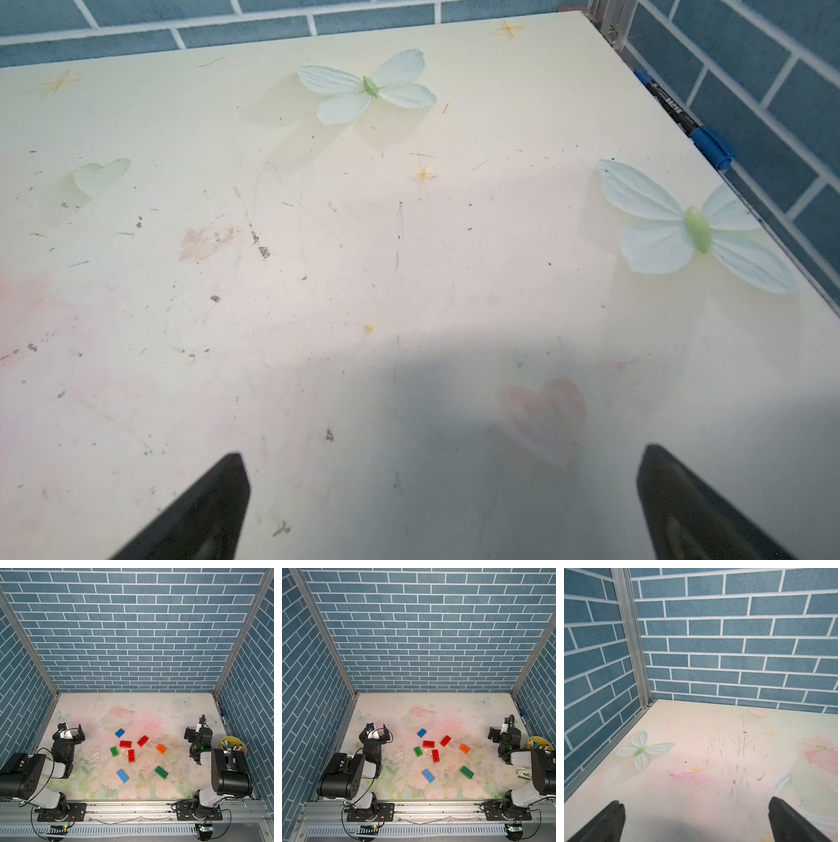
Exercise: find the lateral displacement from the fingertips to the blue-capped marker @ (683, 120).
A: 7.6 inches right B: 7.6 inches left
A: 7.6 inches right
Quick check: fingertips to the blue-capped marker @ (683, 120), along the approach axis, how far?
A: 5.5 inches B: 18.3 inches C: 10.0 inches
C: 10.0 inches
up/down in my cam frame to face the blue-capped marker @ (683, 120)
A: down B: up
B: up
